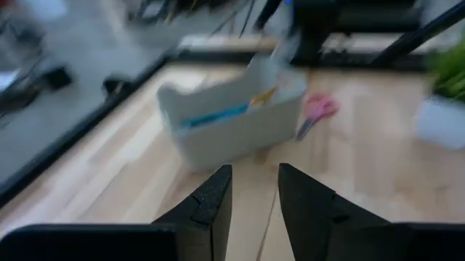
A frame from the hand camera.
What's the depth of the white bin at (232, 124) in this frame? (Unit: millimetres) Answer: 287 mm
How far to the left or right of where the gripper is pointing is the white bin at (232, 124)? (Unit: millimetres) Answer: 13 mm left
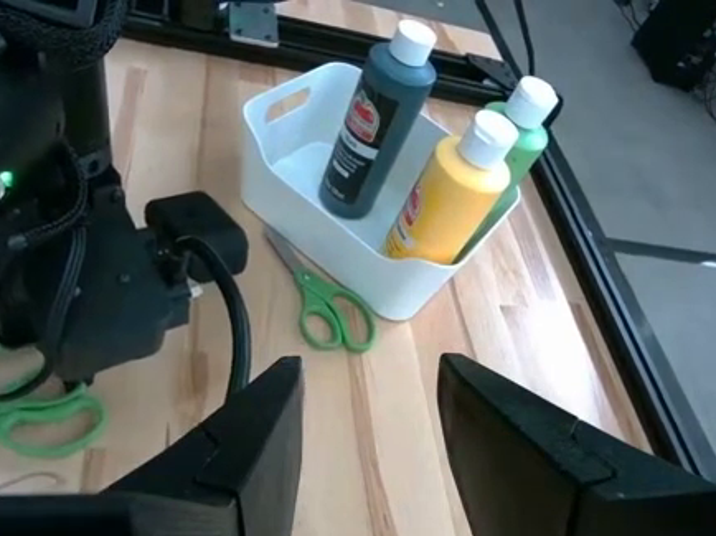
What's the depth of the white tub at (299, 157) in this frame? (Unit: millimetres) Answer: 486 mm
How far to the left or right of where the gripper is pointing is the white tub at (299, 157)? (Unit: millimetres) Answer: 39 mm left
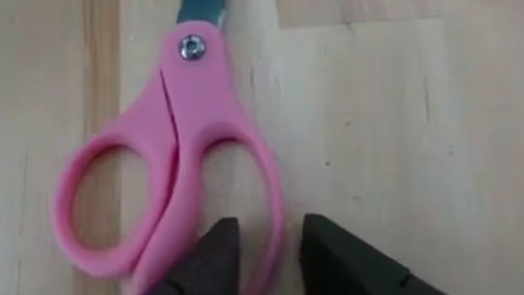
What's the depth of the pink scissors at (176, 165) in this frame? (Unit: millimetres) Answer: 101 mm
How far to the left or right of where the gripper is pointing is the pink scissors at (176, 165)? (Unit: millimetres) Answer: 22 mm left
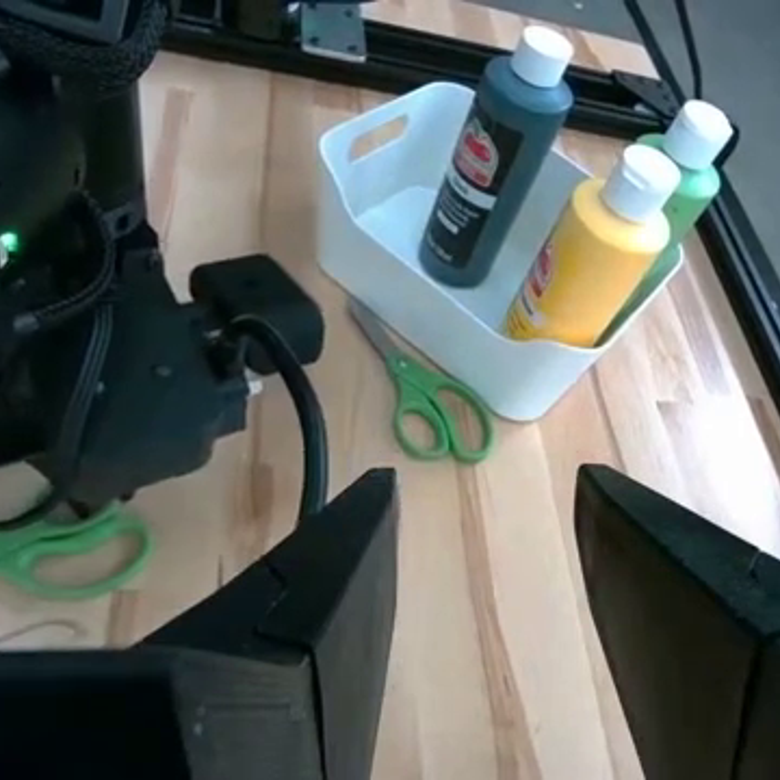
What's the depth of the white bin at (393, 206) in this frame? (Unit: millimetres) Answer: 486 mm
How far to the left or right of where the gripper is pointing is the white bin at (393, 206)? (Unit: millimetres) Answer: 39 mm left
